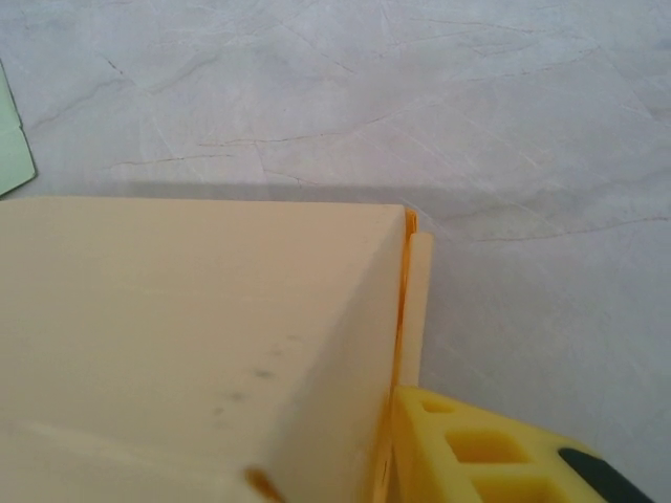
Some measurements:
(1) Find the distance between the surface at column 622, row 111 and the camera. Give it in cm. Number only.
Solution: 15.7
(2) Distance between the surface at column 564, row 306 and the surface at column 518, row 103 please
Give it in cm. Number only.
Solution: 8.6
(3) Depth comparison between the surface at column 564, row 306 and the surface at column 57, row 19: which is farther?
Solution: surface at column 57, row 19
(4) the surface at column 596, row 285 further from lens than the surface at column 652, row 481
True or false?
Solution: true
